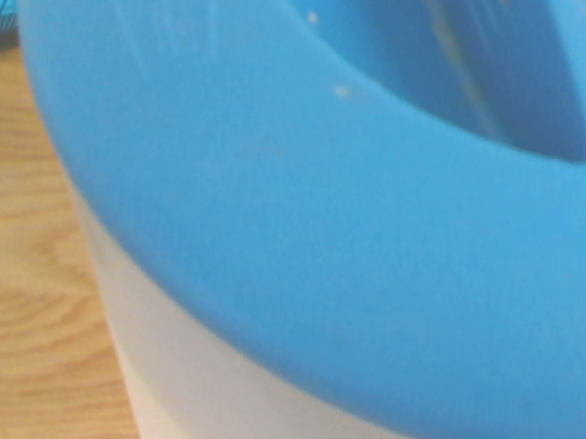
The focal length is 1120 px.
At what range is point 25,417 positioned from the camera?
0.347 meters

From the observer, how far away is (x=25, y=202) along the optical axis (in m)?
0.385

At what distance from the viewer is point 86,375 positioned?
13.94 inches

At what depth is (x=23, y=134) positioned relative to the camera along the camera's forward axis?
39.9 cm

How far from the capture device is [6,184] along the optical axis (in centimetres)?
38.9

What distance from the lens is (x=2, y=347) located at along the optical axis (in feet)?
1.175

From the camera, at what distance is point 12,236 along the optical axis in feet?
1.242
